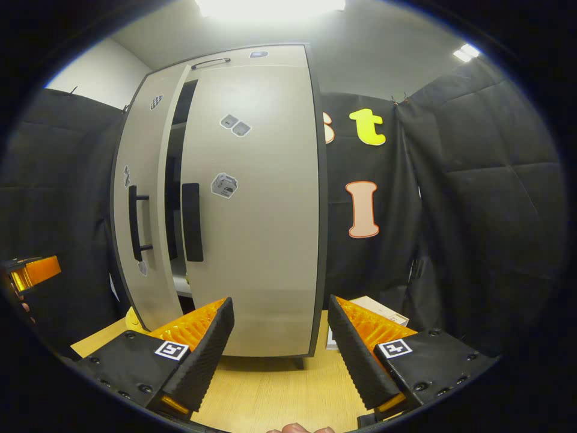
Need to know if point (x=281, y=329) is further from the camera than point (x=405, y=235). (Y/N) Answer: N
Give the depth of point (x=337, y=211) relative to the camera. Answer: 841 millimeters
Find the distance between point (x=334, y=120) and the camera. Answer: 868 millimeters
